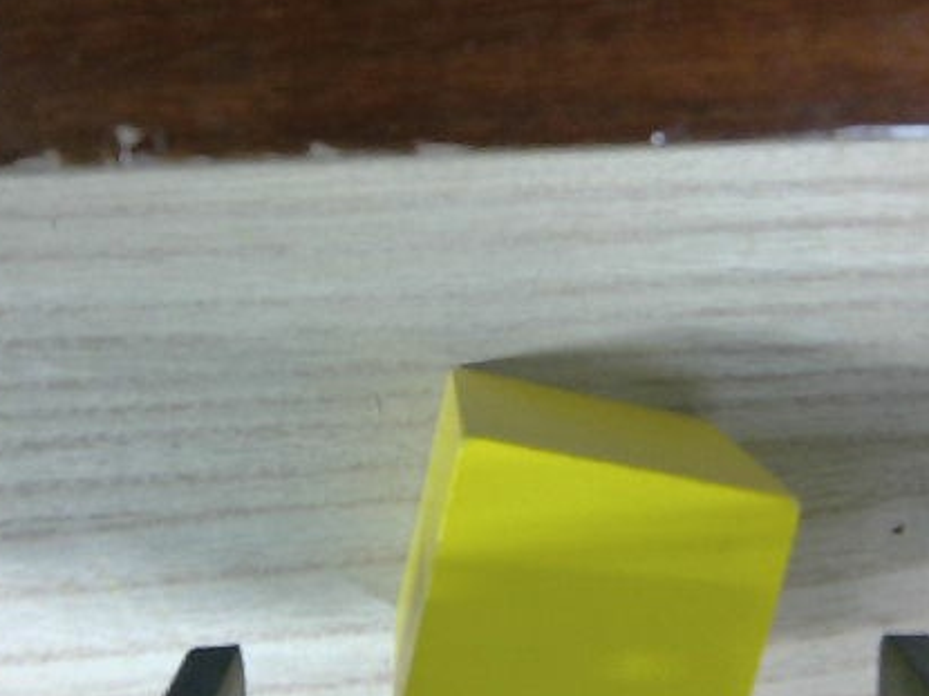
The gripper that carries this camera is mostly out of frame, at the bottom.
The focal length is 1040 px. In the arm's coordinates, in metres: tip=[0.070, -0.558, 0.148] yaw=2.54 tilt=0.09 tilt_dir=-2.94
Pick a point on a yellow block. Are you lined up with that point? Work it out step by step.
Yellow block: pixel (598, 556)
Going straight down, the gripper lands at: (554, 662)
Error right in the image ≈ 0.005 m
Error up in the image ≈ 0.021 m
Image right, in the arm's axes = (cos(yaw), sin(yaw)) = (cos(2.54), sin(2.54)) = (-0.824, 0.566)
Image up, in the arm's axes = (-sin(yaw), cos(yaw)) = (-0.566, -0.824)
Move = error right × image right + error up × image up = 0.005 × (-0.824, 0.566) + 0.021 × (-0.566, -0.824) = (-0.016, -0.014) m
Goal = tip + move = (0.070, -0.558) + (-0.016, -0.014) = (0.054, -0.572) m
Length of the move = √((-0.016)² + (-0.014)²) = 0.021 m
Lined up (within 0.02 m)? 0.021 ≥ 0.02, so no
